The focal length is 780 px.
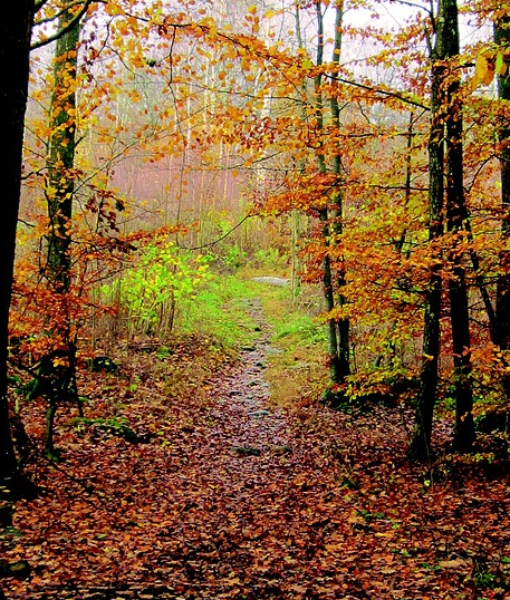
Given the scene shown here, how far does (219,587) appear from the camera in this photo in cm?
705

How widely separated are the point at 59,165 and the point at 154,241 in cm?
197

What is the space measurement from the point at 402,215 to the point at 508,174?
1.69 meters

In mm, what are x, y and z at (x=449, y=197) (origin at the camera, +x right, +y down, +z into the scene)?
(2647, -1406, 10419)

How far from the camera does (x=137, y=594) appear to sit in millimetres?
6633

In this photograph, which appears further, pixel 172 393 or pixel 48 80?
pixel 172 393

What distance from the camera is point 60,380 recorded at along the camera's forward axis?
10324 mm

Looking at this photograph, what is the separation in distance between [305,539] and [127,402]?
22.4 feet

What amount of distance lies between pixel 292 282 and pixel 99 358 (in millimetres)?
16201

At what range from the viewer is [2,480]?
9.02 metres

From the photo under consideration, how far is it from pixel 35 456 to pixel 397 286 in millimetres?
5356

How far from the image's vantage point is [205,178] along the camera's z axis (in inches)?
1578

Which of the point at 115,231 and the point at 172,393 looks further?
the point at 172,393

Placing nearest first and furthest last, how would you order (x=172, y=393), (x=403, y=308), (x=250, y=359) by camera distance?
(x=403, y=308)
(x=172, y=393)
(x=250, y=359)

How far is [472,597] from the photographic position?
6.80 metres

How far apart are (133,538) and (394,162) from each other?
777 cm

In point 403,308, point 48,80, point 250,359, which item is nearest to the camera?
point 48,80

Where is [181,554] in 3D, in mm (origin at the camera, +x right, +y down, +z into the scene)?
(-683, 2369, 7843)

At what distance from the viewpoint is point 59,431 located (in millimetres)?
12004

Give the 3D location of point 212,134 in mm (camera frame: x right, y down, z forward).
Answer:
(-689, -2734, 12563)

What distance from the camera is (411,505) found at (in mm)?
9720

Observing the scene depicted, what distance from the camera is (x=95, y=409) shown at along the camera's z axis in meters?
13.6
